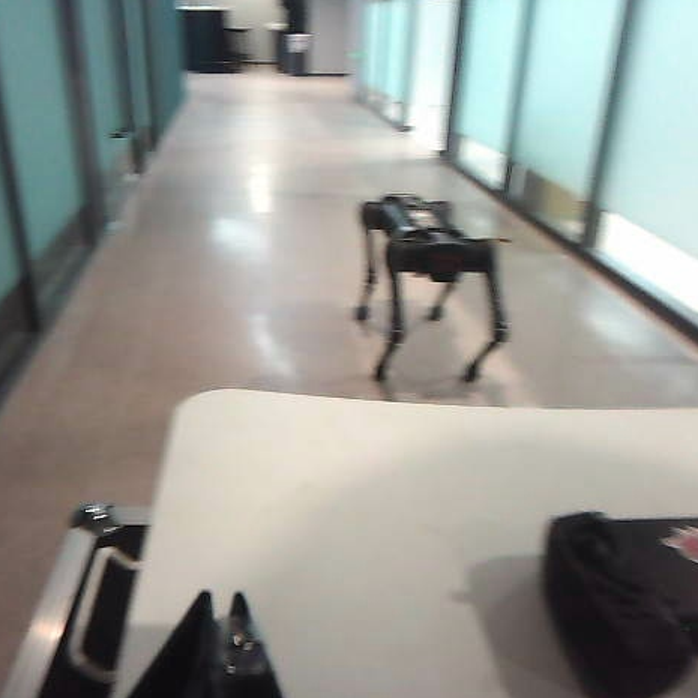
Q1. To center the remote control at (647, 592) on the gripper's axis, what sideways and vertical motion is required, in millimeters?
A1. 199 mm to the right, 210 mm down

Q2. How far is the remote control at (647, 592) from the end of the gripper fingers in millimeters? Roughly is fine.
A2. 346 mm

